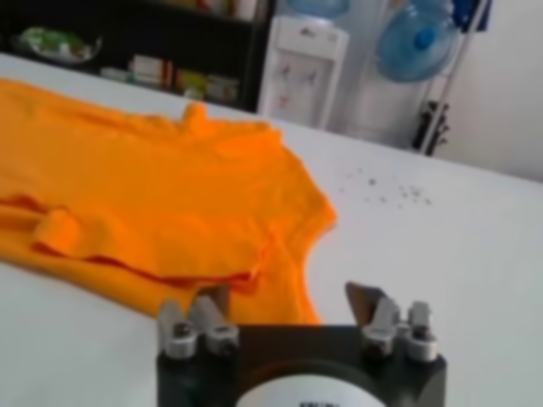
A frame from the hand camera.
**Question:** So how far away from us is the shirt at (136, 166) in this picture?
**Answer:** 14.9 in

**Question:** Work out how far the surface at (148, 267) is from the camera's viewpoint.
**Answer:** 10.2 in

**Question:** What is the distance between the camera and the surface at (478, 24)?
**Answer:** 51.0 in

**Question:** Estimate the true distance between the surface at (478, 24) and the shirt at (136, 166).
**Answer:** 55.5 in

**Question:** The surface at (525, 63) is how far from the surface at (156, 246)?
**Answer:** 76.1 in

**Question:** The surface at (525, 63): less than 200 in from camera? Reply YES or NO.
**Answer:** YES

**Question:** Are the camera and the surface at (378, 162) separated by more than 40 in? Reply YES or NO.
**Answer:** NO

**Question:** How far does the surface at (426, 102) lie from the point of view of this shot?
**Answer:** 67.9 in

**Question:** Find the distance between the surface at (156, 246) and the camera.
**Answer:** 11.1 in

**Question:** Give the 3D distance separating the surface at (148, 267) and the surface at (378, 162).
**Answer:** 14.5 in

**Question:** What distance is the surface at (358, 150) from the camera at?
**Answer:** 21.2 in

